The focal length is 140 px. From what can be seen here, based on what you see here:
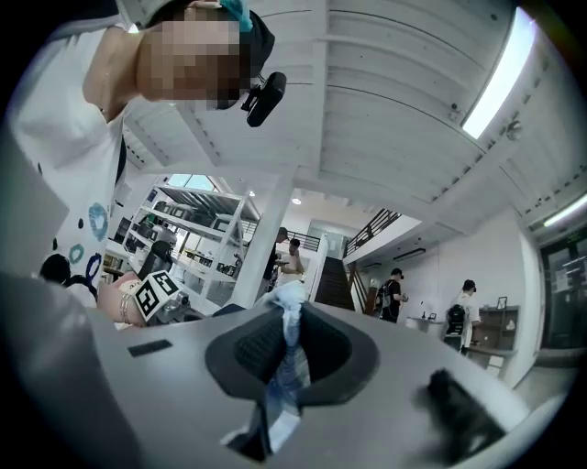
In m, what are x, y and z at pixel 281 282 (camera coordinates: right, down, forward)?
(-0.283, 0.833, 2.306)

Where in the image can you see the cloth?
(289,362)

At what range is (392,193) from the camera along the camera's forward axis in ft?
6.149

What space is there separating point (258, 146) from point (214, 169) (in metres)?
1.121

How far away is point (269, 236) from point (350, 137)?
5.203 feet

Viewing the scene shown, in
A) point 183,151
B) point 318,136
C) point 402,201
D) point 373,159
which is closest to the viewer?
point 318,136

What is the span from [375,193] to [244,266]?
209.8 cm

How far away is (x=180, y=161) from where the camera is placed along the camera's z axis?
8.480ft

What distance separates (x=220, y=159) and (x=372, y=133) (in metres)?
2.640

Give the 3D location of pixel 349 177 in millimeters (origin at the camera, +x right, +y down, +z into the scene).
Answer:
(816, -894, 1998)

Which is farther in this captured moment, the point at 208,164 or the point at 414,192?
the point at 208,164

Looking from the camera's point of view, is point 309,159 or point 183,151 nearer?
point 309,159

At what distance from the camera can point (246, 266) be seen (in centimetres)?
158.6

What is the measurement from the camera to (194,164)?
7.994ft

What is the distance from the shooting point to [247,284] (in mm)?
1515

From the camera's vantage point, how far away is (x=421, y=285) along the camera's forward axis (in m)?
2.721

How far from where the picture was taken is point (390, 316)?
2023 millimetres

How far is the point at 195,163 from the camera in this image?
2.436 metres
